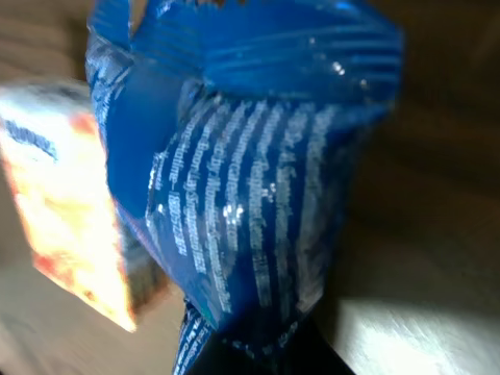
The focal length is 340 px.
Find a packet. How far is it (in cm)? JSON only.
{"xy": [91, 256], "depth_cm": 10.3}
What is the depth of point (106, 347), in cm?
19.8
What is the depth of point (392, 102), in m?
0.07
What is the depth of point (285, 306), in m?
0.06
